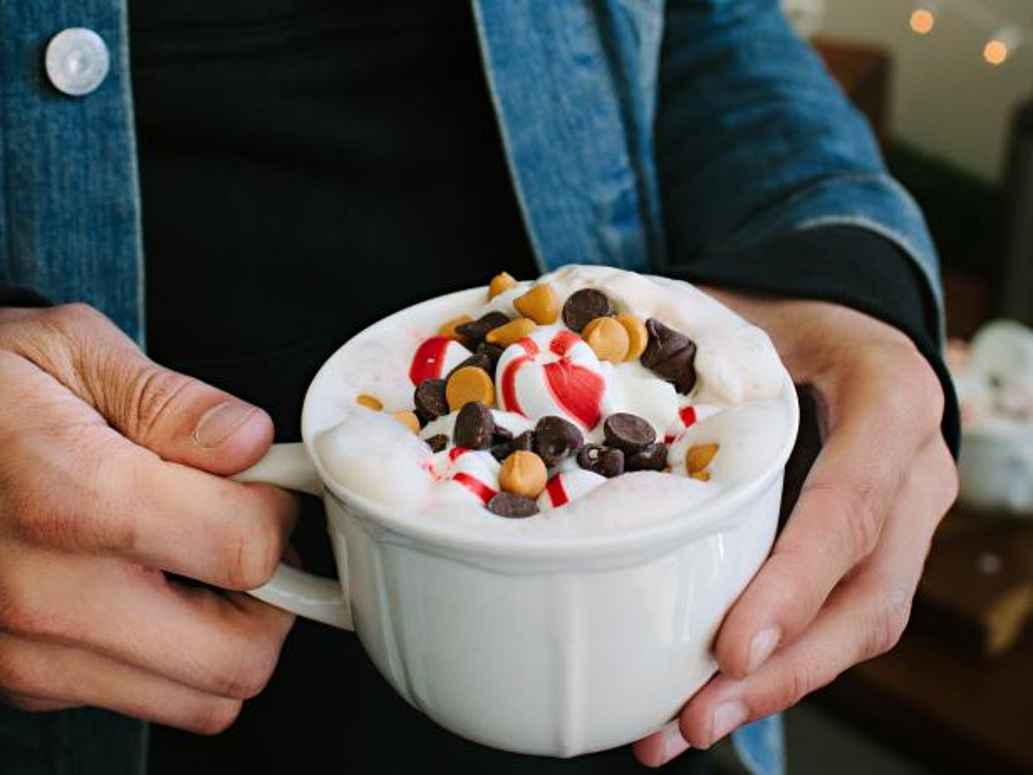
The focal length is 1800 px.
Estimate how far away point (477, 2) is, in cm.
54.0
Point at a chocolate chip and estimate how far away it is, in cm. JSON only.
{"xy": [669, 356], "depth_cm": 41.2}
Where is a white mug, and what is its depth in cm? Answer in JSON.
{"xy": [524, 591], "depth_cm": 37.0}
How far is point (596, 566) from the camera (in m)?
0.367
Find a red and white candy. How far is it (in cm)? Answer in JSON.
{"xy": [552, 378], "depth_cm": 40.2}
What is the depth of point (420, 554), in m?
0.375
